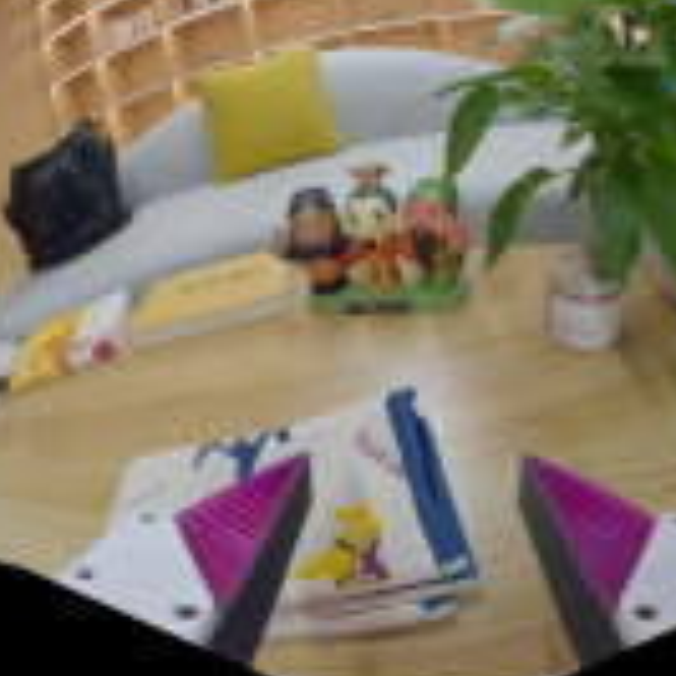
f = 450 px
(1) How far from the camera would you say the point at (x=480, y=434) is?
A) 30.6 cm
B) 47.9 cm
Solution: A
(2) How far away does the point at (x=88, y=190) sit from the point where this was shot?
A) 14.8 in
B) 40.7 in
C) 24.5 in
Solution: B
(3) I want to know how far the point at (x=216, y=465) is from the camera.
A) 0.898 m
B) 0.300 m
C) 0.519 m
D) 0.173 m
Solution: B
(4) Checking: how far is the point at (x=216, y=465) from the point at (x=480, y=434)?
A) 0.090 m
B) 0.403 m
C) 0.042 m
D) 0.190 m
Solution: D
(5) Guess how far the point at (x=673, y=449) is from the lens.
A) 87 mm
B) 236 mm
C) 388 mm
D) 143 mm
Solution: B
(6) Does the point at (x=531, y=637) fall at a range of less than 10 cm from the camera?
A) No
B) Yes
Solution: A
